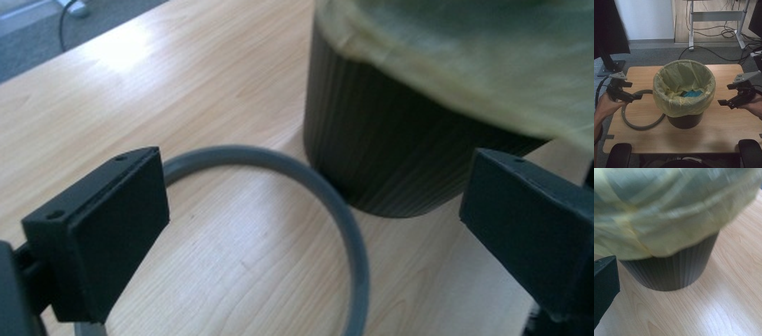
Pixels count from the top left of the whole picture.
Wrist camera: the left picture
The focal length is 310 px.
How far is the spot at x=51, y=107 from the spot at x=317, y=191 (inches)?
12.9 in or so.

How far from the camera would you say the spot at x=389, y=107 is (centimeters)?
It's roughly 20.5 cm from the lens.

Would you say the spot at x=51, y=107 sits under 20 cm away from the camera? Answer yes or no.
No.

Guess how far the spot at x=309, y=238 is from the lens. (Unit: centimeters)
Estimated at 31.5 cm.

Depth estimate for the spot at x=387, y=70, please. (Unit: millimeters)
Estimated at 182 mm.

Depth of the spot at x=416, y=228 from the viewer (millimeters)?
That's 333 mm.

